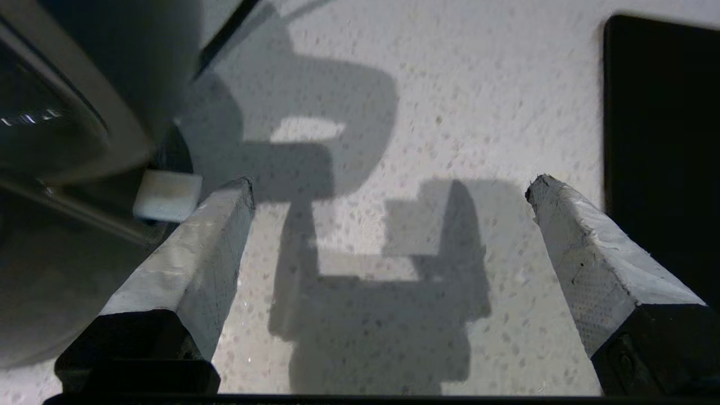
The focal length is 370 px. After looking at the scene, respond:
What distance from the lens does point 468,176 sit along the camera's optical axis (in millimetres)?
197

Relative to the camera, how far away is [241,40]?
217mm

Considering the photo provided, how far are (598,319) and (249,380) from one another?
14.0cm

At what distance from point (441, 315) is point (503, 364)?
0.034 meters

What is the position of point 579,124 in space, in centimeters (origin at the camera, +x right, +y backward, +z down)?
(12.2, -20.5, -4.7)

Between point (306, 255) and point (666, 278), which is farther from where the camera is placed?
point (306, 255)

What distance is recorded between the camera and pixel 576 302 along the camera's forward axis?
3.79 inches

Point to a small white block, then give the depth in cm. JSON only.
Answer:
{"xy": [166, 194], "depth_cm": 13.1}

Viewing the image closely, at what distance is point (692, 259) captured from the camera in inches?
7.06

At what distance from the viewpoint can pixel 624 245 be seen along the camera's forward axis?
0.089 meters

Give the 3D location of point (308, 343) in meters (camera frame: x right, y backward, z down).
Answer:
(-0.025, -0.168, 0.062)

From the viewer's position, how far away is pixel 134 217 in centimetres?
13.0

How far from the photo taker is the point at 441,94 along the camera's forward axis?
0.214 meters

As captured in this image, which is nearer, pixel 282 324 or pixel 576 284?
pixel 576 284

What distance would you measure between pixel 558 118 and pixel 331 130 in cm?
12.8

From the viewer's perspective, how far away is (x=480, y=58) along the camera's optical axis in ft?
0.727

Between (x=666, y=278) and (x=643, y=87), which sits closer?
(x=666, y=278)
